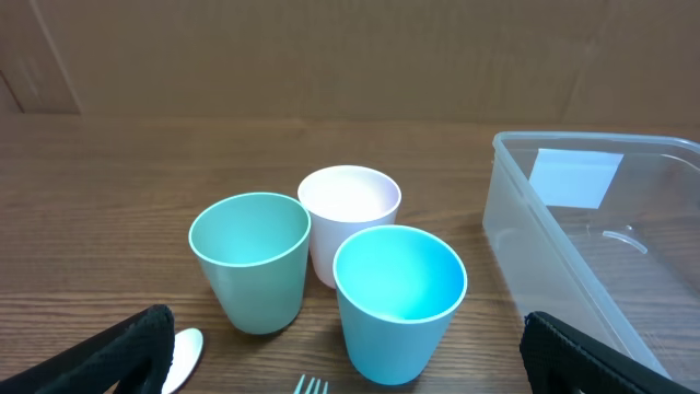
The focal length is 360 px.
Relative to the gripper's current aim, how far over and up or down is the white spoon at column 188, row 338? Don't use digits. left by eleven centimetres, down by thirteen centimetres
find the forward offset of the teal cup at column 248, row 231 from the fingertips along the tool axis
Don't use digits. seventeen centimetres
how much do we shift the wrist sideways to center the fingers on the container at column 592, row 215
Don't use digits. right by twenty-five centimetres
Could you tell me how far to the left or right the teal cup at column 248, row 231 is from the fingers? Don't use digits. left by eight centimetres
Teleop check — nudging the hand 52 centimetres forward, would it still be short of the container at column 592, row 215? no
